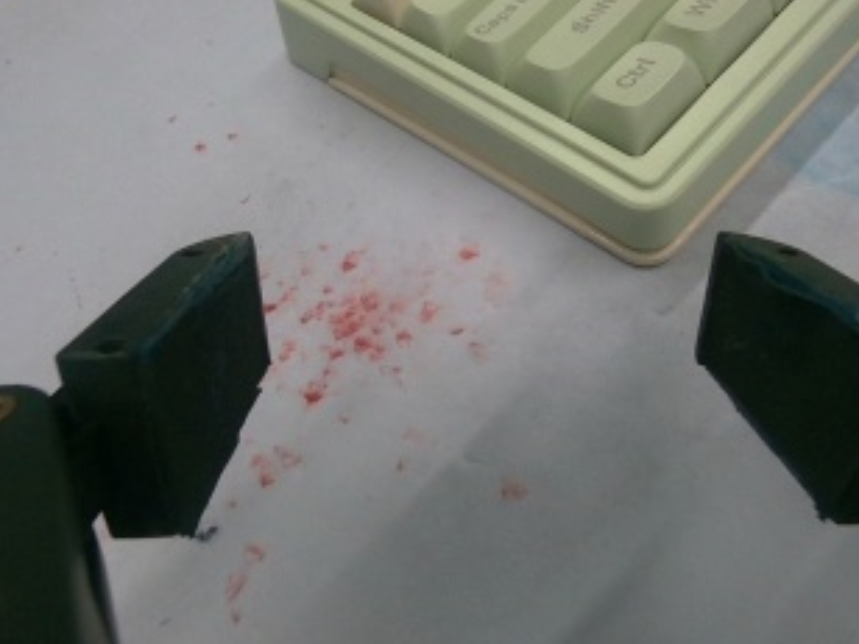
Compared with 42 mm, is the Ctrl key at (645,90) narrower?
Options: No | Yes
Yes

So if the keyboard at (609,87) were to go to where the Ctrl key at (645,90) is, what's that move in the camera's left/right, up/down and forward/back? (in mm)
6 mm to the right, then 1 mm down, then 3 mm back.

